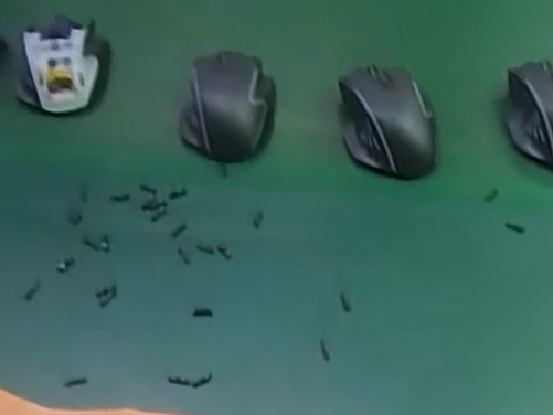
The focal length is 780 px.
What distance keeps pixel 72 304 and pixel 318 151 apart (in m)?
0.229

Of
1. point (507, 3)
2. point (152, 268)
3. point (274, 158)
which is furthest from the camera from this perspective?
point (507, 3)

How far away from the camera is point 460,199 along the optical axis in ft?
1.972

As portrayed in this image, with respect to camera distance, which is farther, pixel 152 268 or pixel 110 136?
pixel 110 136

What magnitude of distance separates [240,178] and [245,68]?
11.2 centimetres

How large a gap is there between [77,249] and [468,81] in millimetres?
513

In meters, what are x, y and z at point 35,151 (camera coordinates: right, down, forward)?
(-0.194, -0.045, 0.639)

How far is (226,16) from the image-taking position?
88.2 cm

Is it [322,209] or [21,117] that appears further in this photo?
[21,117]

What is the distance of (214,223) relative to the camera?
587mm

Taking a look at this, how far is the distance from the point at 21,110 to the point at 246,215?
22.8 centimetres

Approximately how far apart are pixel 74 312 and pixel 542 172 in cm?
37.6

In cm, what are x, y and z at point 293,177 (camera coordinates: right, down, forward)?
(1.3, -2.4, 62.3)

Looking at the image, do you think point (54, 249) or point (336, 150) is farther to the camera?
point (336, 150)

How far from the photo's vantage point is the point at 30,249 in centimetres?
58.1

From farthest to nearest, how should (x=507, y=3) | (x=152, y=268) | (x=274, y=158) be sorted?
(x=507, y=3)
(x=274, y=158)
(x=152, y=268)

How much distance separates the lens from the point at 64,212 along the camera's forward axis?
1.972ft

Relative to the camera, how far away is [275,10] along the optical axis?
85.1 cm

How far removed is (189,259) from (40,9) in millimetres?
332

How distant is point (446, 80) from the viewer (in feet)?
2.910

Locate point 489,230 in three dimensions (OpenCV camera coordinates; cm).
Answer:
(15.9, 1.7, 58.2)

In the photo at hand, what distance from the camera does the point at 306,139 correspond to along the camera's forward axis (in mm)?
647

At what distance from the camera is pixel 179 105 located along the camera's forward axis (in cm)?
66.6
